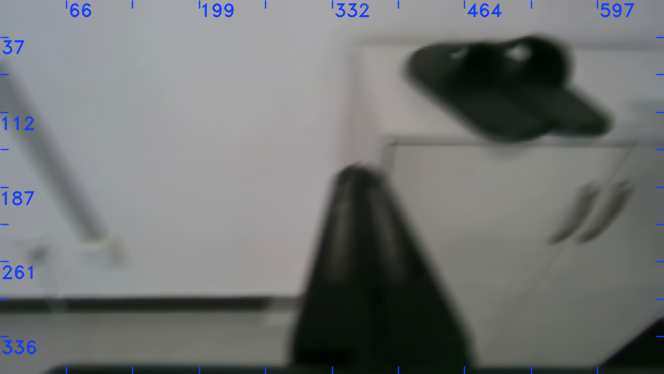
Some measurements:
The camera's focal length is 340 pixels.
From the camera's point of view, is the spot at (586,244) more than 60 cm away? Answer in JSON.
{"value": false}
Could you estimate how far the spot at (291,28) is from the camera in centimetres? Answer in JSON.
{"value_cm": 45.0}
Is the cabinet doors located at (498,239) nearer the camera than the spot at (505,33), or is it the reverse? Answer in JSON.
{"value": "cabinet doors located at (498,239)"}
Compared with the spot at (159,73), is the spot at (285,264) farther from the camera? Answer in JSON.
{"value": true}
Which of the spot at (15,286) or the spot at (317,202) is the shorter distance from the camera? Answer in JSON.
{"value": "spot at (317,202)"}
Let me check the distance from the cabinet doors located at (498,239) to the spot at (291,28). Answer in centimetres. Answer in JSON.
{"value_cm": 36.8}
